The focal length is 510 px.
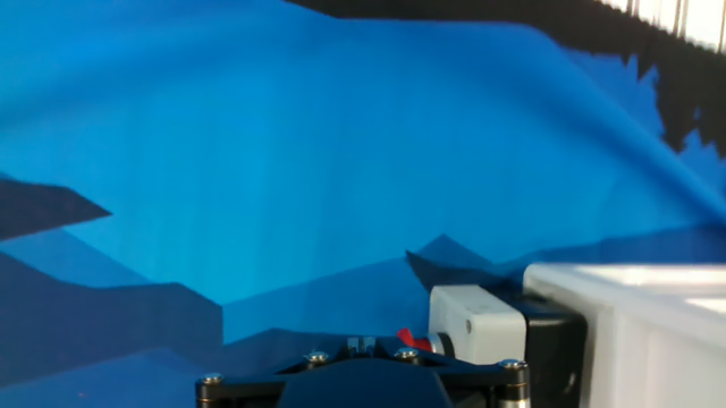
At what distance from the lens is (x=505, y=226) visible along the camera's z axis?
0.355 m

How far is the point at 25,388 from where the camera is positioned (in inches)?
12.03

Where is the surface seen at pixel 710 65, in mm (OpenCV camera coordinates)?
(258, -110, 385)

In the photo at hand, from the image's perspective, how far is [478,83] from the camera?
1.135ft

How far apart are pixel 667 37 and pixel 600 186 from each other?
0.121 meters

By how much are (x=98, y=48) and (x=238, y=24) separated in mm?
82

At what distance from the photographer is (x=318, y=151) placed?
1.078 ft

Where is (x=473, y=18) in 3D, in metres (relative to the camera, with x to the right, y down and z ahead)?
(0.071, -0.128, 0.343)

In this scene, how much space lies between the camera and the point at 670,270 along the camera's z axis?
0.371 metres

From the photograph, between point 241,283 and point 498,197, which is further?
point 498,197

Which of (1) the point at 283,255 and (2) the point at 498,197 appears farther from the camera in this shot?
(2) the point at 498,197

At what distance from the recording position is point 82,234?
30.6 centimetres

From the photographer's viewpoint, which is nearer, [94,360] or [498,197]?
[94,360]

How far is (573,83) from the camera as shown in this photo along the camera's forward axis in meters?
0.356

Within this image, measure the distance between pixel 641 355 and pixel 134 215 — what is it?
0.957ft

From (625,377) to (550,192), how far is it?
140mm

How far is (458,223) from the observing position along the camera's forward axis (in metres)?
0.349

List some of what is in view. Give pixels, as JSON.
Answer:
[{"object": "red button", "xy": [411, 339]}]
